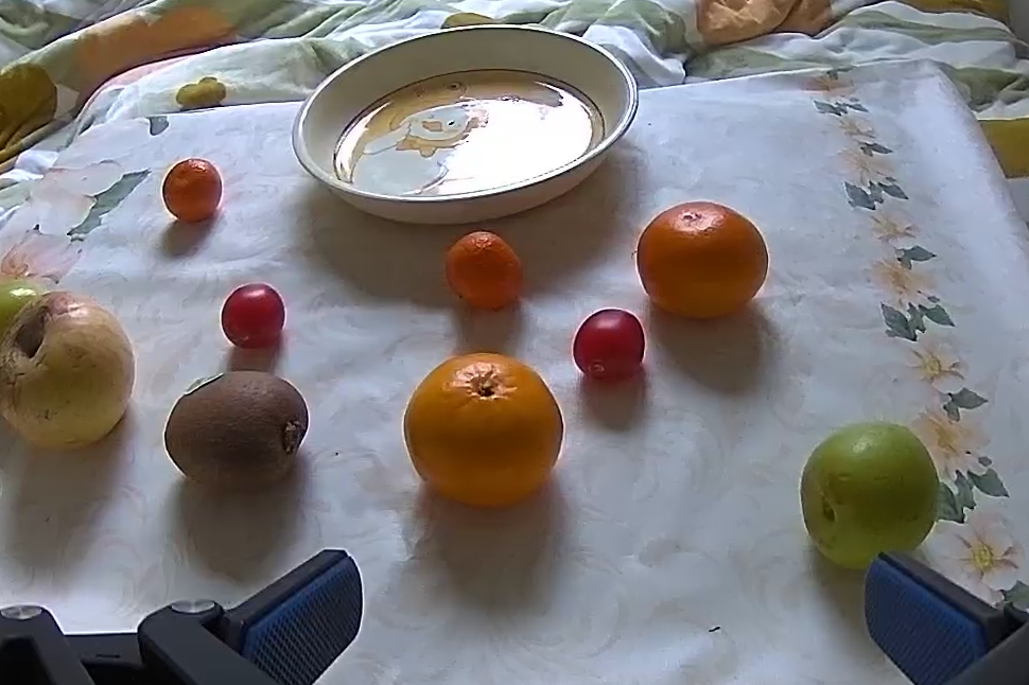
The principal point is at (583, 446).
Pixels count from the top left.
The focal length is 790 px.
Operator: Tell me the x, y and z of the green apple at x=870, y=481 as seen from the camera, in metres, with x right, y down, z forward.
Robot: [0.089, 0.038, 0.256]
